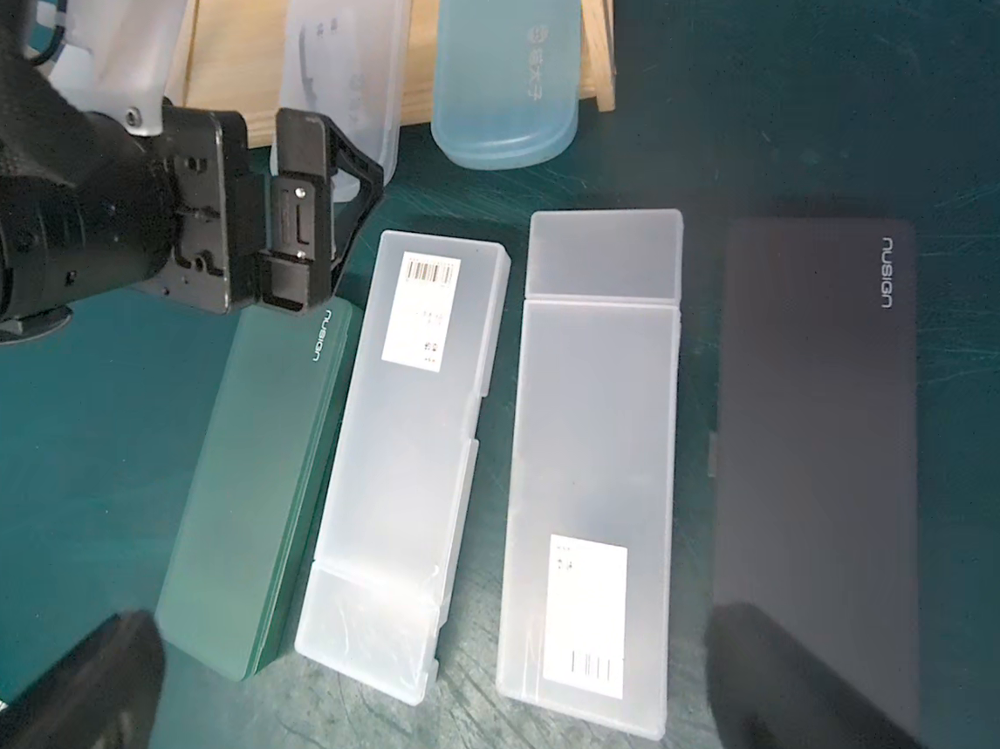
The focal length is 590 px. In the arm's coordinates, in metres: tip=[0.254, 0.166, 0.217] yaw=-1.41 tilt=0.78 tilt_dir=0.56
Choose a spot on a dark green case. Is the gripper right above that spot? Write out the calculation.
Dark green case: at (266, 458)
Spot straight below the gripper: (571, 550)
Gap right in the picture ≈ -0.164 m
Gap up in the picture ≈ 0.040 m
Picture right, in the arm's axes = (cos(yaw), sin(yaw)) = (cos(-1.41), sin(-1.41)) = (0.160, -0.987)
Picture up, in the arm's axes = (-sin(yaw), cos(yaw)) = (0.987, 0.160)
Move = gap right · picture right + gap up · picture up = -0.164 · (0.160, -0.987) + 0.040 · (0.987, 0.160) = (0.013, 0.168) m
Goal = tip + move = (0.254, 0.166) + (0.013, 0.168) = (0.267, 0.334) m
Length of the move = √(0.013² + 0.168²) = 0.169 m
Lined up (within 0.02 m)? 0.169 ≥ 0.02, so no
